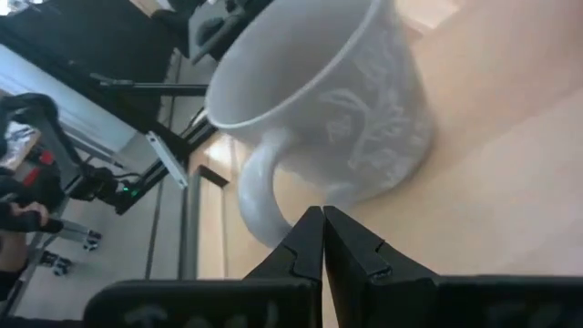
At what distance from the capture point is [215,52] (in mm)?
961

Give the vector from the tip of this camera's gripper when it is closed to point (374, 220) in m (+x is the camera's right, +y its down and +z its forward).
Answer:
(0.035, 0.011, 0.056)

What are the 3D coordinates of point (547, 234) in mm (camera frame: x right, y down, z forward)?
(99, 26, 114)

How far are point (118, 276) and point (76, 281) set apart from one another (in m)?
0.91

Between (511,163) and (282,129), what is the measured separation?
108 mm

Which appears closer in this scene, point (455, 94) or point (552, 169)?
point (552, 169)

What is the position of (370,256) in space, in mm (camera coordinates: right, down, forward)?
(18, 21, 68)

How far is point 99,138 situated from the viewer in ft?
12.18

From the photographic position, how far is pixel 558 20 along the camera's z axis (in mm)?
159

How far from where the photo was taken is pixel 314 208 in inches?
4.01

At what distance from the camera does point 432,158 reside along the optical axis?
0.16 metres

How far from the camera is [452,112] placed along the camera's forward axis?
0.17 metres

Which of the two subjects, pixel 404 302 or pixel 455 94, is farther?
pixel 455 94

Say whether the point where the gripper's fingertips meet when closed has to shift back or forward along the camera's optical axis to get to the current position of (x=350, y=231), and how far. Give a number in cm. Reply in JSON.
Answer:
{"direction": "back", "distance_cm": 2.8}

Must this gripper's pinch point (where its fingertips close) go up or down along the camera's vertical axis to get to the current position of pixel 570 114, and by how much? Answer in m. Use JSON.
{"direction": "up", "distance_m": 0.042}

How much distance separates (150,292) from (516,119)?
0.565 ft

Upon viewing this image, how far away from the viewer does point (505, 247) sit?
120 millimetres

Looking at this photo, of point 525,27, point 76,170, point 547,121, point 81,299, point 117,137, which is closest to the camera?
point 547,121

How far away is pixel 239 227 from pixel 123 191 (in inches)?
27.45

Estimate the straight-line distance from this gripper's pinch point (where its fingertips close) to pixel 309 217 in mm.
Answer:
18

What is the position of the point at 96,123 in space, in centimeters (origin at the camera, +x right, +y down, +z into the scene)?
(-244.8, -53.5, 364.7)

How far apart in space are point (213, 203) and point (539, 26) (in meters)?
0.25

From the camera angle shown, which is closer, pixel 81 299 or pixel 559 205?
pixel 559 205

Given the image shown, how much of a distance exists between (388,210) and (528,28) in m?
0.13

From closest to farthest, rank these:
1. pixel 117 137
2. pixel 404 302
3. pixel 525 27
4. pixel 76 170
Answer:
pixel 404 302 < pixel 525 27 < pixel 76 170 < pixel 117 137

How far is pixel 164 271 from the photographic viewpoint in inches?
80.51

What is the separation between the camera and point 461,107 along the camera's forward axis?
6.60 inches
